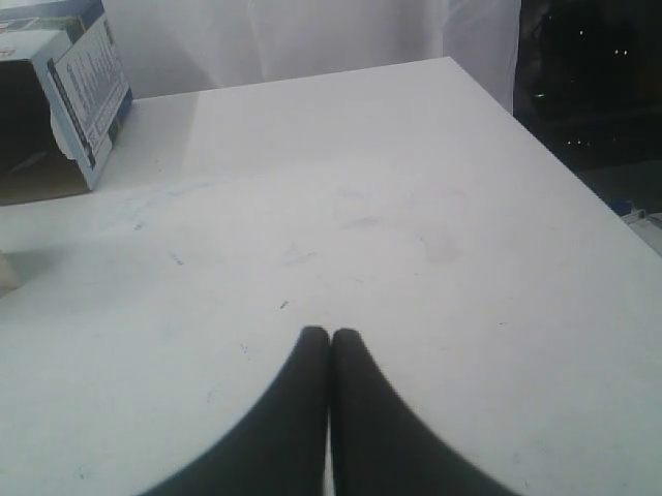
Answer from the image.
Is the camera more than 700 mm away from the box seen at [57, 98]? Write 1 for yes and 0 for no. 0
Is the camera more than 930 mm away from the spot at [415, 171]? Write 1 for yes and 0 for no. 0
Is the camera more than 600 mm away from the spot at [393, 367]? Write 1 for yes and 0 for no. 0
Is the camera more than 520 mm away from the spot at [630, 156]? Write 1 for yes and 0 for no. 1
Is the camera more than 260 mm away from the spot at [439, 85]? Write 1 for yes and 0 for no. 1
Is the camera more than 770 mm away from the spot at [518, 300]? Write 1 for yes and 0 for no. 0
